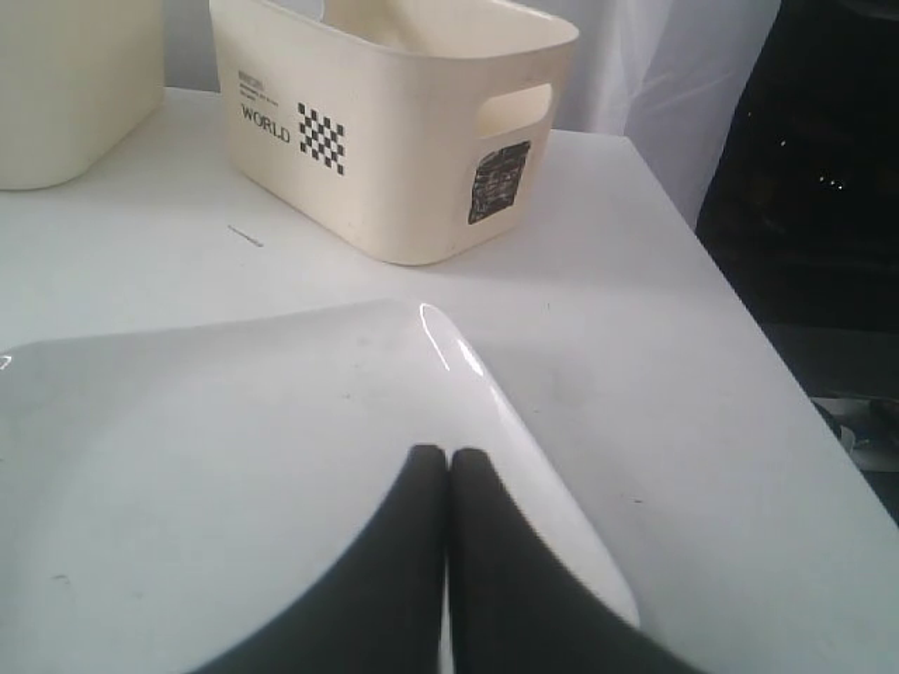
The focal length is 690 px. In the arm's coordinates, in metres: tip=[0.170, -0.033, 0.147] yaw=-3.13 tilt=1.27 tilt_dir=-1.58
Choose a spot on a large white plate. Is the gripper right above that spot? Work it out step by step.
Large white plate: pixel (191, 473)
Where the gripper would land: below the picture
Error right in the picture ≈ -0.098 m
Error up in the picture ≈ 0.128 m
Picture right, in the arm's axes = (cos(yaw), sin(yaw)) = (cos(-3.13), sin(-3.13)) = (-1.000, -0.012)
Picture up, in the arm's axes = (-sin(yaw), cos(yaw)) = (0.012, -1.000)
Move = error right * picture right + error up * picture up = -0.098 * (-1.000, -0.012) + 0.128 * (0.012, -1.000) = (0.100, -0.127) m
Target = tip + move = (0.170, -0.033) + (0.100, -0.127) = (0.270, -0.160) m
Distance to move = sqrt(0.100^2 + (-0.127)^2) = 0.162 m
Lined up (within 0.02 m)? 0.162 >= 0.02, so no
